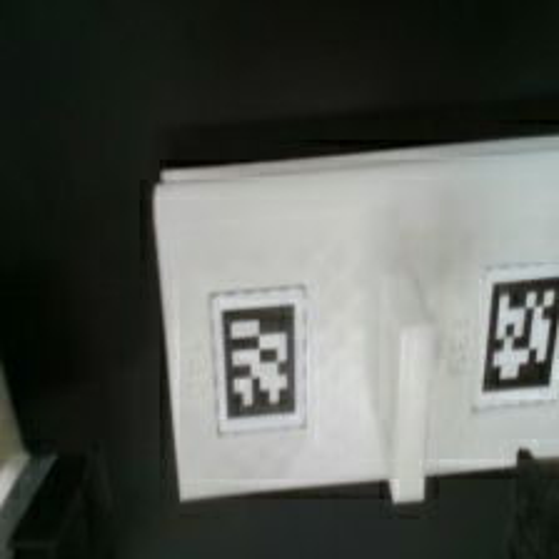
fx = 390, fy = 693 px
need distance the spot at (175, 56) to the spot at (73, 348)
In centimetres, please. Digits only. 6.0
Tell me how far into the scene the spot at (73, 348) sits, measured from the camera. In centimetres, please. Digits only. 12.1
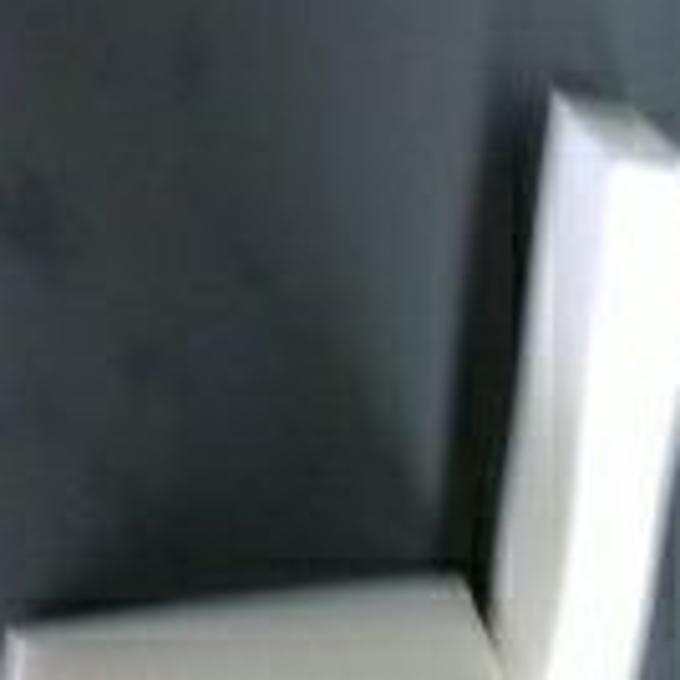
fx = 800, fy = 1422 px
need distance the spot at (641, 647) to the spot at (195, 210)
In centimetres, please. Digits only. 14.6
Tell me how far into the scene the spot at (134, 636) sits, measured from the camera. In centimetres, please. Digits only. 19.7
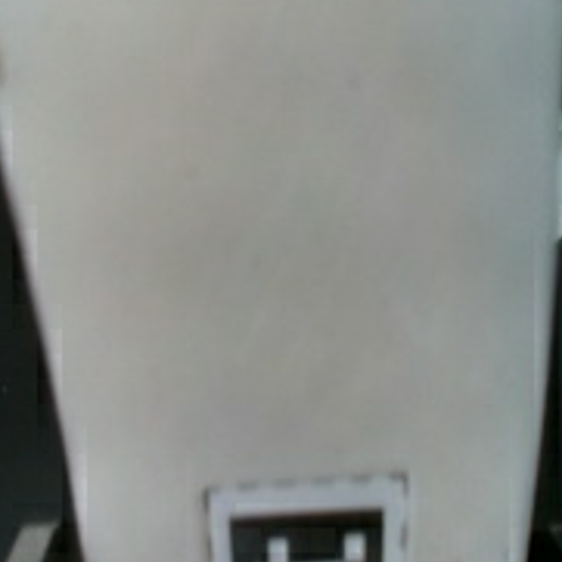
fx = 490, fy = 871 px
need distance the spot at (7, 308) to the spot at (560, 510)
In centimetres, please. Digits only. 30.4
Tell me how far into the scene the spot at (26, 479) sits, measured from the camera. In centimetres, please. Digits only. 26.7
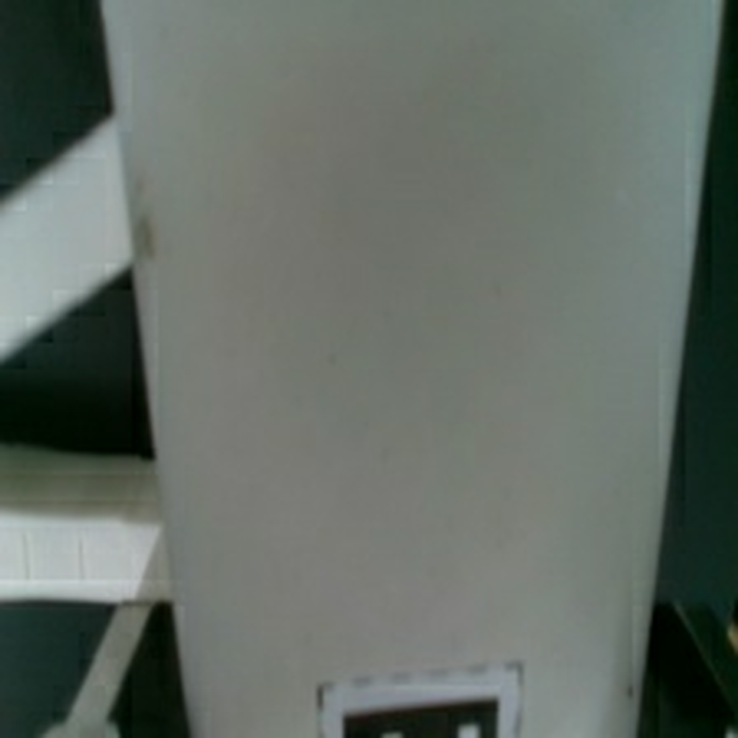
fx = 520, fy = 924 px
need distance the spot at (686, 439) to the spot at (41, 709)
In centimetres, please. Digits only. 32.6
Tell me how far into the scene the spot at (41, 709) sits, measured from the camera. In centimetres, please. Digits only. 24.5
